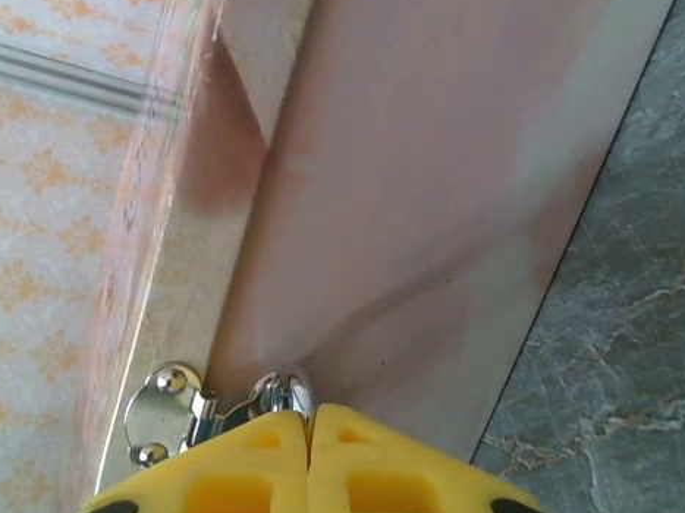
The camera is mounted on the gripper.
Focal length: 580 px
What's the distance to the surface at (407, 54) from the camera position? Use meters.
~0.100 m
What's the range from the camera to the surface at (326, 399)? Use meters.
~0.120 m
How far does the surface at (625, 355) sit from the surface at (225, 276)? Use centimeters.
~7.6 cm
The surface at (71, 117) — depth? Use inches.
~27.5 in
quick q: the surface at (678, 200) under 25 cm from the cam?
yes
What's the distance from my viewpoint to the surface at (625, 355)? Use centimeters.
~11.1 cm
